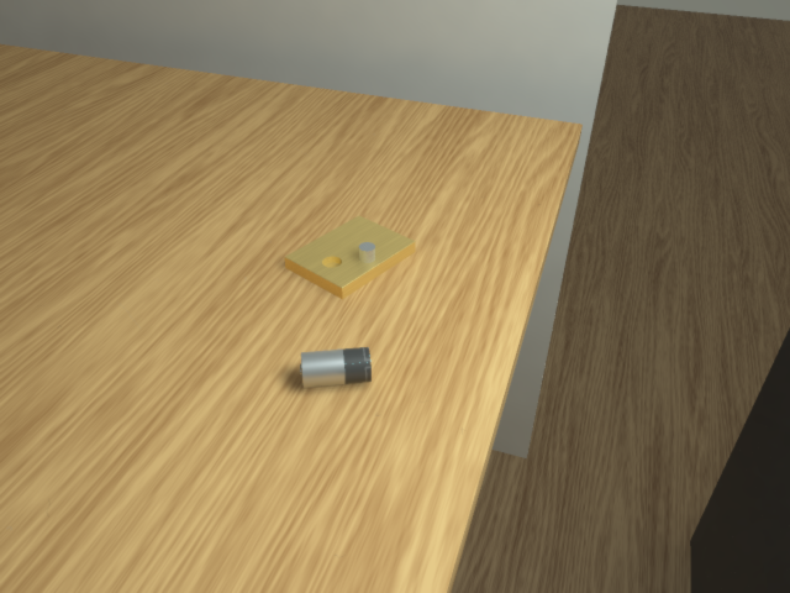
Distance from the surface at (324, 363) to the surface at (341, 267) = 139 millimeters
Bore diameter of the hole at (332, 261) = 18 millimeters
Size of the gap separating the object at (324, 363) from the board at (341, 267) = 86 millimeters
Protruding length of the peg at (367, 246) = 13 millimeters
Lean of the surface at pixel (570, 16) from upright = 0°
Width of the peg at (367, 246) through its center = 15 millimeters
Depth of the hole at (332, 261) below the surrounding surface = 7 millimeters
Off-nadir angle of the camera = 53°
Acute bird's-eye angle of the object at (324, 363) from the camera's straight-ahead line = 81°
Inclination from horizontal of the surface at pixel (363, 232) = 0°
